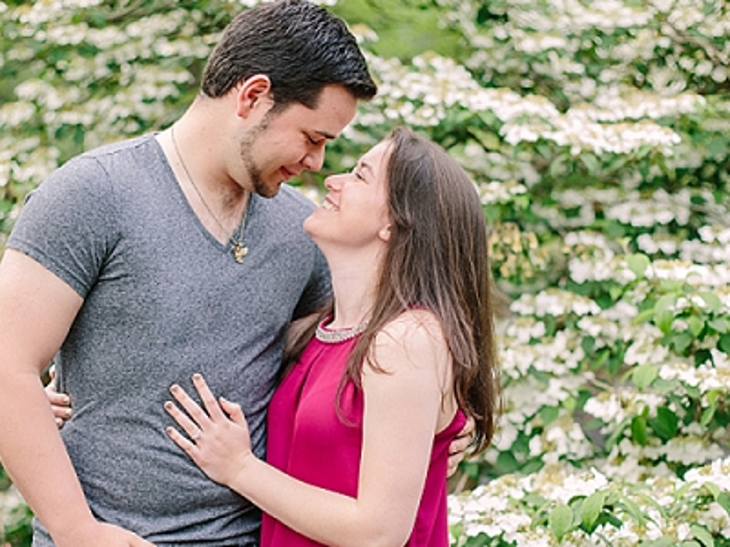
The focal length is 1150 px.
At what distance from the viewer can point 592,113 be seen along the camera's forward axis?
11.5ft

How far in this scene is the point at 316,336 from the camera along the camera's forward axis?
1.78 metres

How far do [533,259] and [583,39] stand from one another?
0.82 m

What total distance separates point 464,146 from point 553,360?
804 mm

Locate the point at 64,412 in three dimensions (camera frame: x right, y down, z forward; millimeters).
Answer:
(-446, 207, 1684)

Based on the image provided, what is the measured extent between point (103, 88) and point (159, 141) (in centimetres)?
224

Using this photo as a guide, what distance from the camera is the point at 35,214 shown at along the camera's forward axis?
60.6 inches

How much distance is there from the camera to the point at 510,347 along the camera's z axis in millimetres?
3398

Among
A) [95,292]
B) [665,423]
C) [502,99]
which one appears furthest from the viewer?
[502,99]

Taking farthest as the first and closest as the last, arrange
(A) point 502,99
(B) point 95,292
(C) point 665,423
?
(A) point 502,99
(C) point 665,423
(B) point 95,292

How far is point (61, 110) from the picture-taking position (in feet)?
11.9

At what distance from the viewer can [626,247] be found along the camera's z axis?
3.58 metres

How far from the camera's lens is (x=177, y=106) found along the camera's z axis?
12.5ft

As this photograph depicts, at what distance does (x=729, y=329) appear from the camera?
2.65 m

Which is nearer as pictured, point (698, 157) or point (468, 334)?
point (468, 334)

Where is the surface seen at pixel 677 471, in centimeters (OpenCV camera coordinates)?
(83, 52, 303)

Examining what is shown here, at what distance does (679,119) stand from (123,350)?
249cm

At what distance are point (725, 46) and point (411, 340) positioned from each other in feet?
8.60

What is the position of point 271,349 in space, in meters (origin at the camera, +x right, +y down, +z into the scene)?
(-0.15, 0.12, 1.80)

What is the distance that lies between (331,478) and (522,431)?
71.5 inches

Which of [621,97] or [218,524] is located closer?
[218,524]

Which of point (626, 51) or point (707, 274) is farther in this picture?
point (626, 51)

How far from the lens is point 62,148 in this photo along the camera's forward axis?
3.63 m
